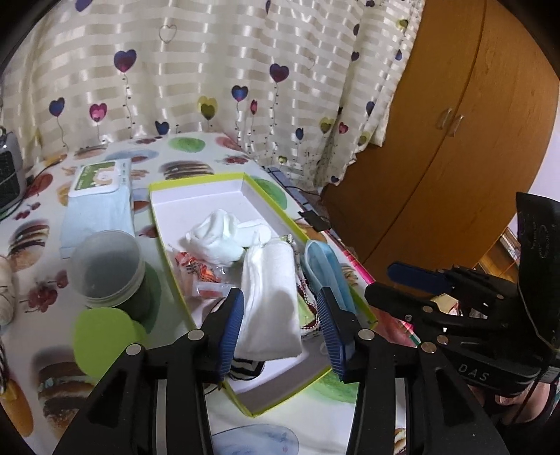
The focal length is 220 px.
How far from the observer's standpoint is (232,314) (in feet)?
0.312

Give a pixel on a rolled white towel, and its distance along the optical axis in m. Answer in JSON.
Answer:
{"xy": [270, 298], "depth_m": 0.160}

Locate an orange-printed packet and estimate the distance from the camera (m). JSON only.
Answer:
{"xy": [196, 270], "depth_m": 0.172}

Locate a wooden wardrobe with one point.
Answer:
(455, 123)

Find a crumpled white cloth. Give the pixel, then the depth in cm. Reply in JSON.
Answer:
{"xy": [217, 238], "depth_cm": 18.5}

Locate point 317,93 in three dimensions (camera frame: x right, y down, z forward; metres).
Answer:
(0.134, -0.512, 0.634)

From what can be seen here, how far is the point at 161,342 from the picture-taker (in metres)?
0.150

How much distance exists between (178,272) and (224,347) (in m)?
0.116

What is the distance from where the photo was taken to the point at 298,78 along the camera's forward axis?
1.826ft

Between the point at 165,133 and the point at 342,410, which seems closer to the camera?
the point at 342,410

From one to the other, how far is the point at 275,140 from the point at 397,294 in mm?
720

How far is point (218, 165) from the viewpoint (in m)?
0.395

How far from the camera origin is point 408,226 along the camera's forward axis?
31.23 inches

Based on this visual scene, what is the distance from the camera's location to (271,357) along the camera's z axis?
0.430ft

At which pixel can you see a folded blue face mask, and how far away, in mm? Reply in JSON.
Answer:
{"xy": [326, 270], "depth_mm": 194}

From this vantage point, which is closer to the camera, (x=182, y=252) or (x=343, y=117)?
(x=182, y=252)

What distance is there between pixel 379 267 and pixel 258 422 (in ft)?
3.189

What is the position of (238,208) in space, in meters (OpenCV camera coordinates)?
(-0.059, -0.042, 0.309)

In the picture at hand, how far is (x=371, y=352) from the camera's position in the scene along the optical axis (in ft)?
0.218

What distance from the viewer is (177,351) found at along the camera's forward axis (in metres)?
0.066

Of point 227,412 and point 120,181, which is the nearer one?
point 227,412

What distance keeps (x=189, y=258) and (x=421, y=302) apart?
18.5 centimetres

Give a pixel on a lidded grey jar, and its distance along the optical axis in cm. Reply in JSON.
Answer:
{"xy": [107, 266], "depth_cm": 12.4}
